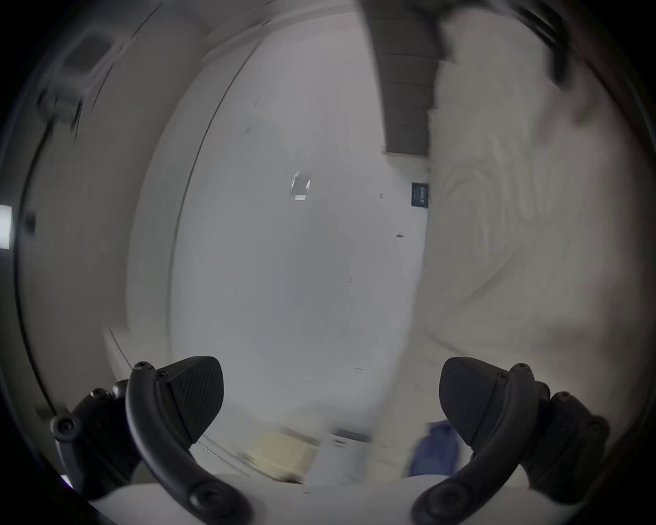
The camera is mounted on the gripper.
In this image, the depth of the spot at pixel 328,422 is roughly 1273 millimeters.
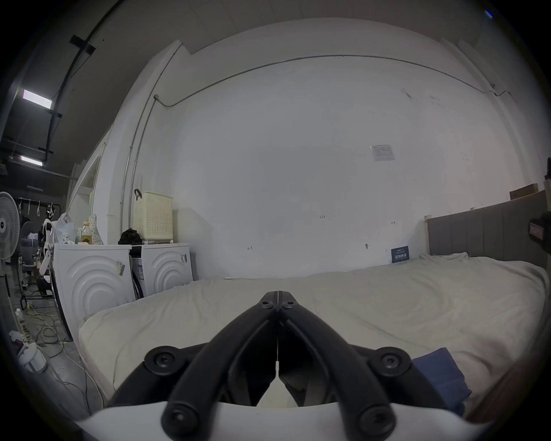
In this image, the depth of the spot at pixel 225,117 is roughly 1635 millimeters.
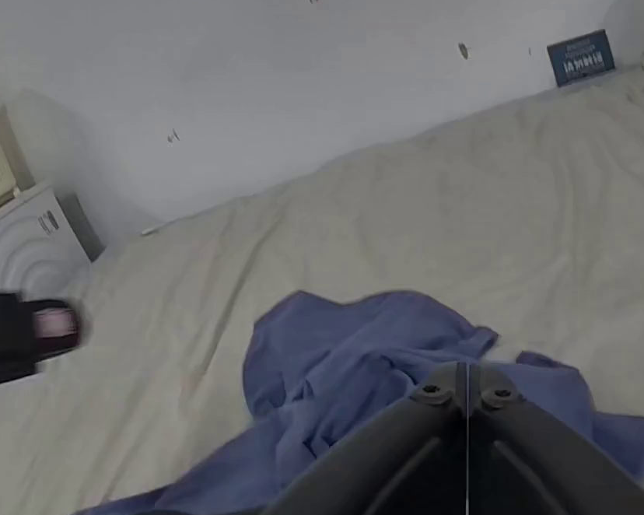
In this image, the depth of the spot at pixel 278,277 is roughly 710 millimeters.
